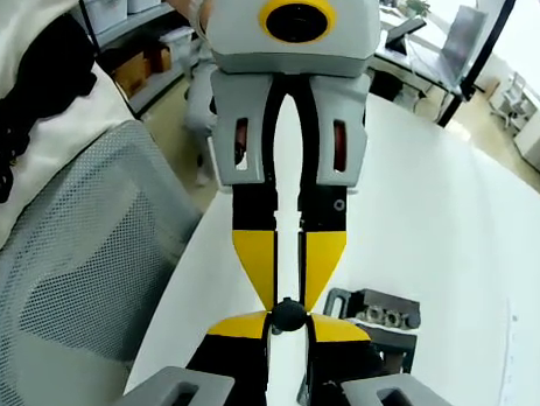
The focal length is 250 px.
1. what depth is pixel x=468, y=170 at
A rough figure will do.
Around 46 cm
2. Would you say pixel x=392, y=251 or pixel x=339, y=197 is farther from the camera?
Pixel x=392, y=251
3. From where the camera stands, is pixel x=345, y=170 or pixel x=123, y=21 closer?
Pixel x=345, y=170
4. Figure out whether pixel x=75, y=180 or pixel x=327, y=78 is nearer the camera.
Pixel x=327, y=78
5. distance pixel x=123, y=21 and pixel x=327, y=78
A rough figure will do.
Around 145 cm
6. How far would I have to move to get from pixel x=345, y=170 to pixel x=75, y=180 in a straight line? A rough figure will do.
Around 24 cm
